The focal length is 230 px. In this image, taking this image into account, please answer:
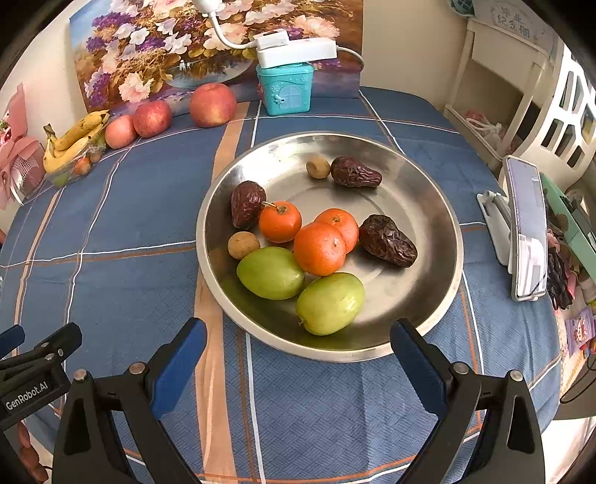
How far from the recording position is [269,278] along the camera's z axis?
15.6cm

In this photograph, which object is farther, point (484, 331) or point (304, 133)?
point (304, 133)

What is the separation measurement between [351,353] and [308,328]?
0.108 ft

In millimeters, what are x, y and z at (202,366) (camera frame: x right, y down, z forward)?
(-73, 86, 151)

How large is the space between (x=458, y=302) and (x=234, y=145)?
1.009 ft

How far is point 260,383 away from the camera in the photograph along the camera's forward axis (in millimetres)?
146

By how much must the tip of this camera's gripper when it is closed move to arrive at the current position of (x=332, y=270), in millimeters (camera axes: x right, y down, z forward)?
(22, -27, 18)

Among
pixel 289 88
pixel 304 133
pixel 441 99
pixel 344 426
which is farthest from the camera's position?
pixel 441 99

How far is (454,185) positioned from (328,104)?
0.811ft

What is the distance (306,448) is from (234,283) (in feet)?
0.452

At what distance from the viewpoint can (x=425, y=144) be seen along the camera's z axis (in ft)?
0.924

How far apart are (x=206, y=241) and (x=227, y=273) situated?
3.0cm

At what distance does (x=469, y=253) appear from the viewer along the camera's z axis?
19.2 cm

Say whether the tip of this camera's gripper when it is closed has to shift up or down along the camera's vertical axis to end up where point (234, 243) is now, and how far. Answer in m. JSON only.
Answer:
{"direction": "up", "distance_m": 0.046}

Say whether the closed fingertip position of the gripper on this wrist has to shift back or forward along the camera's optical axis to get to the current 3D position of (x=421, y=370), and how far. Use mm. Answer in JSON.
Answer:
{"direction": "back", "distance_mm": 59}

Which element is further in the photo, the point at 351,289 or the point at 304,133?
the point at 304,133

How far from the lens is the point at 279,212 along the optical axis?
18.0 cm

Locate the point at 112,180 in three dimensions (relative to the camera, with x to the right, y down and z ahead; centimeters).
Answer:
(-29.0, -11.8, 25.7)

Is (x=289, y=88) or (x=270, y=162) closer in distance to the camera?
(x=270, y=162)

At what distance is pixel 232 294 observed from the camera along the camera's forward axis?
153mm

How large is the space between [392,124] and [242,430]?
1.426 ft

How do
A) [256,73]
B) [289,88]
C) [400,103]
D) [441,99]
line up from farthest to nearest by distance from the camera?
[441,99] > [400,103] > [256,73] > [289,88]

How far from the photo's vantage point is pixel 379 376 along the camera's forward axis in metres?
0.145

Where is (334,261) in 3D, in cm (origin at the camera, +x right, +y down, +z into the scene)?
(2.4, 0.4, 14.4)

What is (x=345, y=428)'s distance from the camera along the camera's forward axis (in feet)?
0.418

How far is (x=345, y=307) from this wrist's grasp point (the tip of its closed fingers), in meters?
0.032

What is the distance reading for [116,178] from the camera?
0.258m
